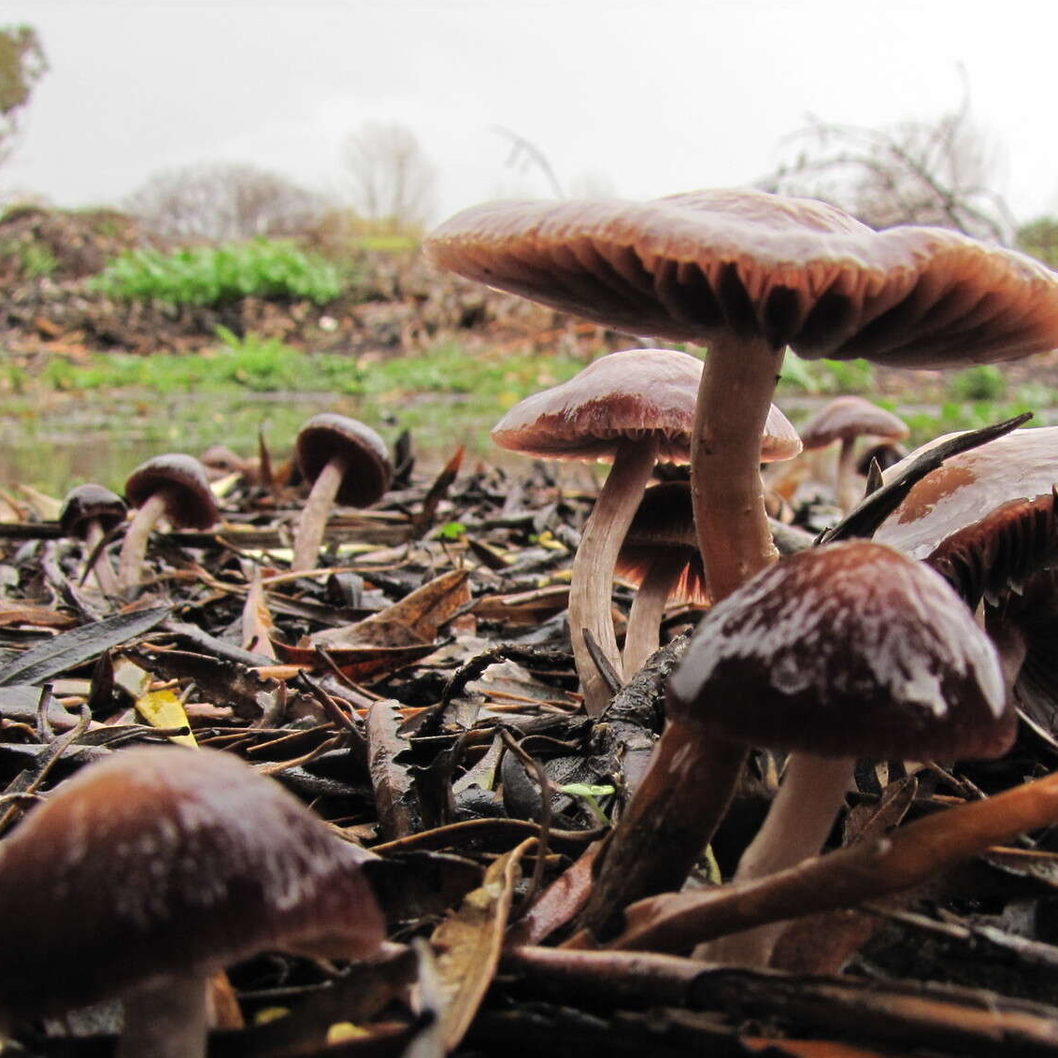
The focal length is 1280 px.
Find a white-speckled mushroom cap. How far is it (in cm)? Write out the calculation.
Position in the image: (848, 663)
Endpoints: (691, 648), (1001, 679)
Size in pixels = sqrt((1001 - 691)^2 + (679 - 648)^2) = 312 px
Real size ≈ 2.1 cm
Distance = focal length * real size / size in pixels = 1280 * 2.1 / 312 = 8.6 cm
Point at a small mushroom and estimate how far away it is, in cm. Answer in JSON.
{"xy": [141, 944], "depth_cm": 7.4}
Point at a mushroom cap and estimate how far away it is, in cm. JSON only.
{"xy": [769, 277], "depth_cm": 10.4}
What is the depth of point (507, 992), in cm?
9.4
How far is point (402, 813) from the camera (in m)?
0.12
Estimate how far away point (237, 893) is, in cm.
7.7
